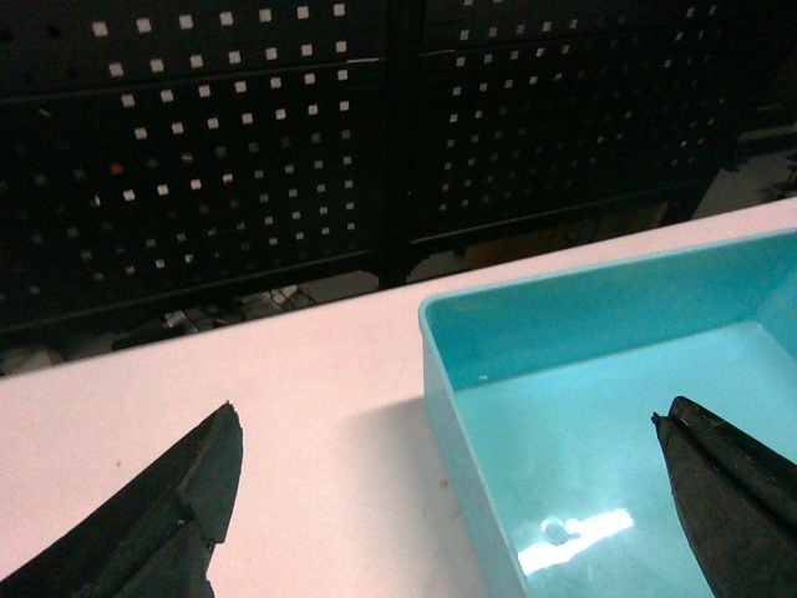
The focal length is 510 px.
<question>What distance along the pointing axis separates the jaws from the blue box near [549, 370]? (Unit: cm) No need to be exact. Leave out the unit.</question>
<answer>23</answer>
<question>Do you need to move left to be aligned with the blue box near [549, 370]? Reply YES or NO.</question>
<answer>NO</answer>
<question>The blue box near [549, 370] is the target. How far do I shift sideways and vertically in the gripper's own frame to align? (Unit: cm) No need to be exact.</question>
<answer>right by 10, down by 16</answer>
